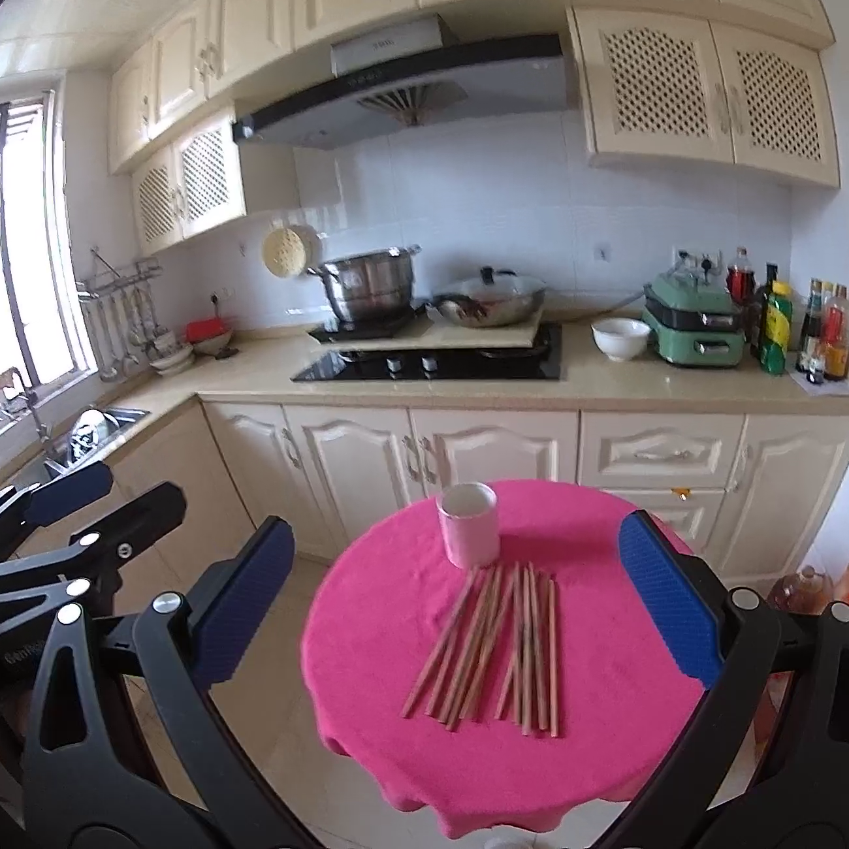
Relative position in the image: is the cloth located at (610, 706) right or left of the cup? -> right
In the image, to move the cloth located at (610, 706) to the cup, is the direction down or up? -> up
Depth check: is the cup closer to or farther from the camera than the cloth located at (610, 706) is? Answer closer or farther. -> farther
